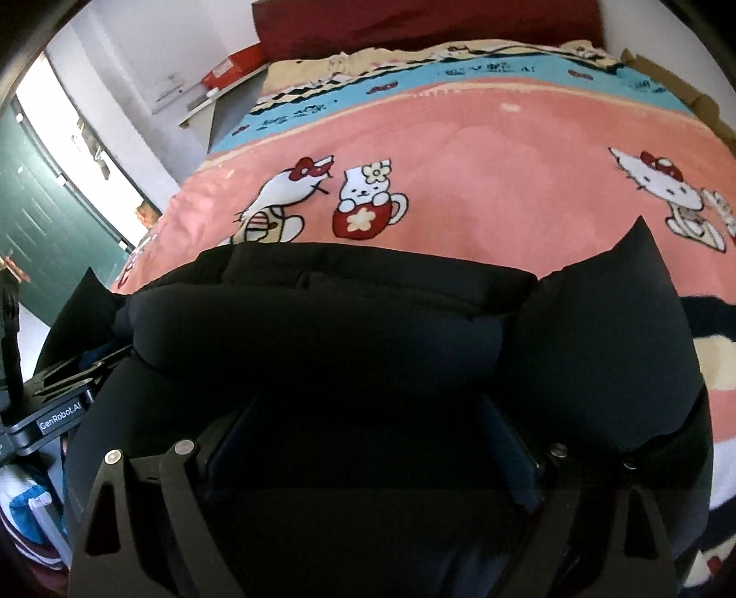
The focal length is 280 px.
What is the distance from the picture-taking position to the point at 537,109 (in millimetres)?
325

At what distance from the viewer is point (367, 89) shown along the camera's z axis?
575 mm

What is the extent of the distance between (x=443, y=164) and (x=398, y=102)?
281 mm

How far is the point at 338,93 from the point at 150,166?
0.831 m

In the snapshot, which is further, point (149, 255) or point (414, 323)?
point (149, 255)

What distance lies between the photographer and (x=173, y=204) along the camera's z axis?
0.559 meters

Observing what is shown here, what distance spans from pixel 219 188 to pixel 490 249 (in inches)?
20.03

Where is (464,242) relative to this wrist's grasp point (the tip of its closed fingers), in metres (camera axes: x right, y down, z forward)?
(0.078, -0.098, 0.104)

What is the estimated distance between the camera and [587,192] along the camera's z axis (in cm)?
21.6

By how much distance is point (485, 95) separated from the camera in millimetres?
384

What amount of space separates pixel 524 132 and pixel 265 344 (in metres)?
0.412

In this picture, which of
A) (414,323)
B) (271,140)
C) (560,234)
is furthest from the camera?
(271,140)

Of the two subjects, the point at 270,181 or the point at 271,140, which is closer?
the point at 270,181

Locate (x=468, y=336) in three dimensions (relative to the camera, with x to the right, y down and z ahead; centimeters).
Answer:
(3.8, 0.9, 10.9)

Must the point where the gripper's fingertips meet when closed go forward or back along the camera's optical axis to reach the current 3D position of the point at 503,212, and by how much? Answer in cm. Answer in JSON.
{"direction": "forward", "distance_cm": 10.5}

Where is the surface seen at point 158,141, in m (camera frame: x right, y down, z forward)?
(-0.861, -0.690, 0.730)

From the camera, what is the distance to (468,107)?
36.7 cm

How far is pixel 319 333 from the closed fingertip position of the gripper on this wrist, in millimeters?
43

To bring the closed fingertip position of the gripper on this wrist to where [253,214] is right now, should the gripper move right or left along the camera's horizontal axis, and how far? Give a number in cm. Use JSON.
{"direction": "left", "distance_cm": 16.6}

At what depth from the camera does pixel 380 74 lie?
0.619m

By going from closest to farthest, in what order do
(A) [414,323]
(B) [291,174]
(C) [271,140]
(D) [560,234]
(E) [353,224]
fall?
(A) [414,323] → (D) [560,234] → (E) [353,224] → (B) [291,174] → (C) [271,140]

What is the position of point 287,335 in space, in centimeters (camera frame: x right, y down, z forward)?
(-3.2, 0.8, 10.3)

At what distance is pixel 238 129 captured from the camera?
29.91 inches

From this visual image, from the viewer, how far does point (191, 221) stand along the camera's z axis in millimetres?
418

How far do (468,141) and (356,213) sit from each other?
7.33 inches

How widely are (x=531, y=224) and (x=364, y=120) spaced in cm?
37.9
